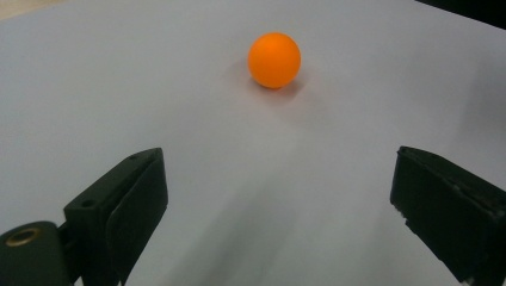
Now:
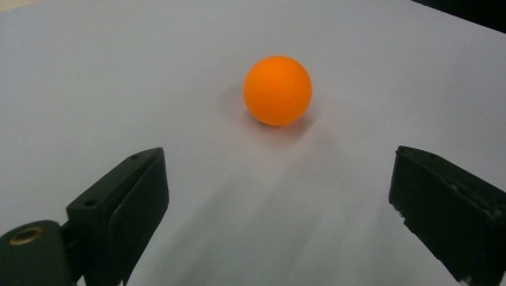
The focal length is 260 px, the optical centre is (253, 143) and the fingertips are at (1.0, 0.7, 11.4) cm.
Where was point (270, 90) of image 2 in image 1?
[269, 58]
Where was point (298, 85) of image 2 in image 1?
[290, 55]
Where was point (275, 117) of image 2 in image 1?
[272, 81]
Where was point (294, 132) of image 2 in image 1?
[288, 93]
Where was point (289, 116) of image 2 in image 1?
[284, 80]
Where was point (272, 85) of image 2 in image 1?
[270, 54]
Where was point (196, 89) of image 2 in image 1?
[208, 64]
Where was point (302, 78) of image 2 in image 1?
[293, 49]
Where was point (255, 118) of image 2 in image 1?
[258, 82]
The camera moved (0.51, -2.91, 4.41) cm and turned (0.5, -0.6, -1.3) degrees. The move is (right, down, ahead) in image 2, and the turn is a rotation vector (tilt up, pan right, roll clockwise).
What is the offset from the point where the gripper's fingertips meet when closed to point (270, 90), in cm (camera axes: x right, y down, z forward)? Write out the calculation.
Same point in image 1: (269, 58)
Lens distortion: small
With the camera's turn undone = (269, 58) rotated by (-0.5, 0.6, 1.3) degrees = (274, 61)
Parallax in y = 61 − 90 = -29 px
Pixels from centre = 61 − 143 = -82 px
Depth = (focal length × move down − pixels from centre × move ahead) / parallax = (260 × (-2.91) − (-82) × 4.41) / (-29) = (-756.6 − (-361.62)) / (-29) = -394.98 / (-29) = 13.6 cm
Right of the camera = (x − centre x) × depth / focal length = (270 − 253) × 13.6 / 260 = 0.9 cm
Down from the camera = (y − centre y) × depth / focal length = (90 − 143) × 13.6 / 260 = -2.8 cm
From the fingertips = (right, down, depth) − fingertips = (0.9, -2.8, 13.6) − (1.0, 0.7, 11.4) = (-0.1, -3.5, 2.2) cm
Would the fingertips close on that exact spot? no
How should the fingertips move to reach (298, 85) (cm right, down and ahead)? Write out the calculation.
Same point in image 1: (290, 55)
Lens distortion: small
With the camera's turn undone = (290, 55) rotated by (-0.5, 0.6, 1.3) degrees = (295, 58)
Parallax in y = 58 − 85 = -27 px
Pixels from centre = 58 − 143 = -85 px
Depth = (focal length × move down − pixels from centre × move ahead) / parallax = (260 × (-2.91) − (-85) × 4.41) / (-27) = (-756.6 − (-374.85)) / (-27) = -381.75 / (-27) = 14.1 cm
Right of the camera = (x − centre x) × depth / focal length = (298 − 253) × 14.1 / 260 = 2.4 cm
Down from the camera = (y − centre y) × depth / focal length = (85 − 143) × 14.1 / 260 = -3.1 cm
From the fingertips = (right, down, depth) − fingertips = (2.4, -3.1, 14.1) − (1.0, 0.7, 11.4) = (1.4, -3.8, 2.7) cm
Would the fingertips close on that exact spot? no
